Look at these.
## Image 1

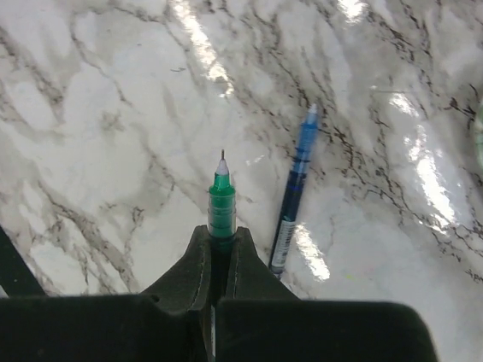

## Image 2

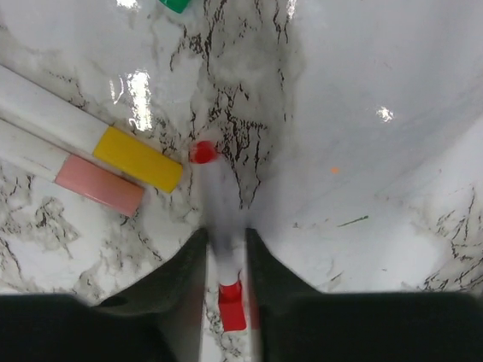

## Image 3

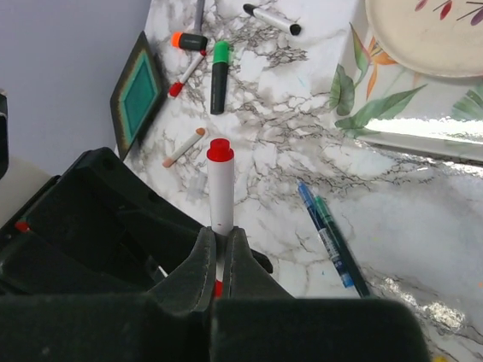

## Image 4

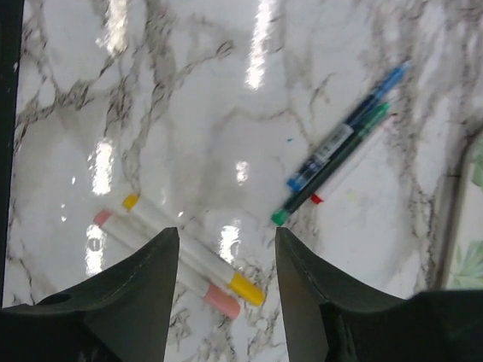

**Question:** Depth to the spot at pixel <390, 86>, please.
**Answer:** 23.5 centimeters

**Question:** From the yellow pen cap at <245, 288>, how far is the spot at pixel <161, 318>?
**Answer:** 13.4 centimeters

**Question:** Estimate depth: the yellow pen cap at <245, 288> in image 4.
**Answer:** 24.1 centimeters

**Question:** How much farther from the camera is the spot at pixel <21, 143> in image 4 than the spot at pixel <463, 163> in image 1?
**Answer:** 5.5 centimeters

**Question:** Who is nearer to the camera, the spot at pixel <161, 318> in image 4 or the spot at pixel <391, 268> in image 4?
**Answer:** the spot at pixel <161, 318> in image 4

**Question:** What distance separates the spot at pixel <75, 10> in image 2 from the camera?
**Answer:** 9.9 centimeters

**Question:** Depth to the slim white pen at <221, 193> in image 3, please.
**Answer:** 12.4 centimeters

